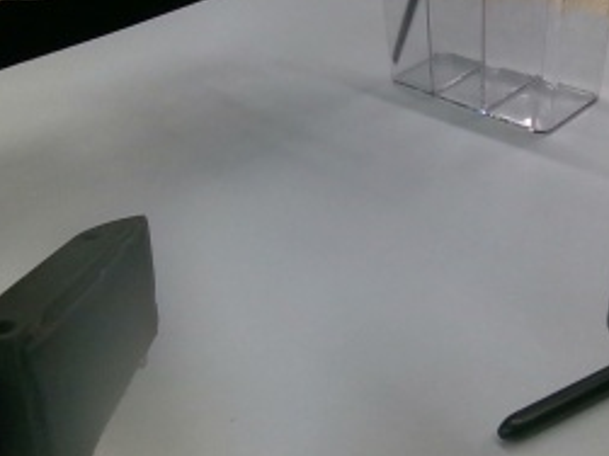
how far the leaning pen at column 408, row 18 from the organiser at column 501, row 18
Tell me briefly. Around 70 millimetres.
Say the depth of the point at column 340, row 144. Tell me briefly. 315 millimetres, roughly.
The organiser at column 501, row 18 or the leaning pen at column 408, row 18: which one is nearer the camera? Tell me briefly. The organiser is the nearer one.
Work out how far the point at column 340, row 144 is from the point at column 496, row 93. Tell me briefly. About 94 millimetres apart.
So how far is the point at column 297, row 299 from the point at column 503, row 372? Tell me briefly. approx 87 millimetres
